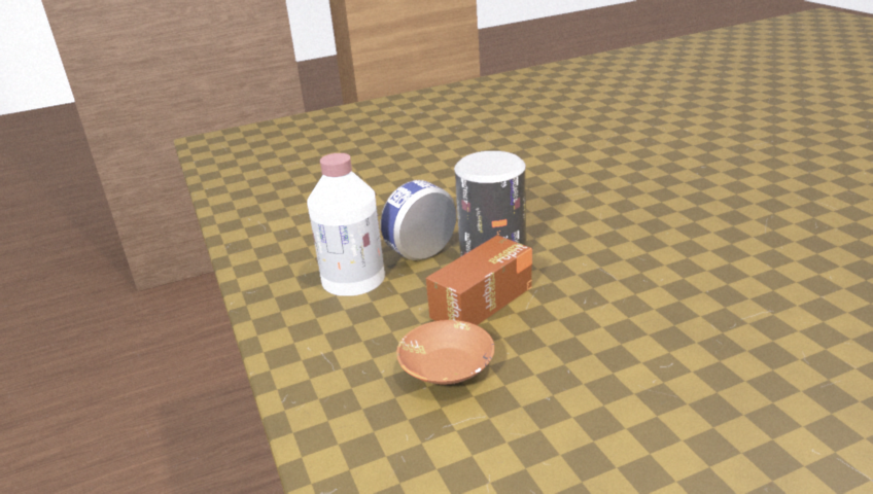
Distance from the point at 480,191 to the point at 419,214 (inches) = 3
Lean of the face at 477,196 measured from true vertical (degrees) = 0
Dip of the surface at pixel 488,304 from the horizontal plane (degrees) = 90
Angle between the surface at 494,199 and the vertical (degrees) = 0
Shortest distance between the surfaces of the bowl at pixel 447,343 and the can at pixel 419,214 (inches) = 5
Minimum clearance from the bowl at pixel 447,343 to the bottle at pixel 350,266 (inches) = 5
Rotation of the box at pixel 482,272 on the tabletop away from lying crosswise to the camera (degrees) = 45
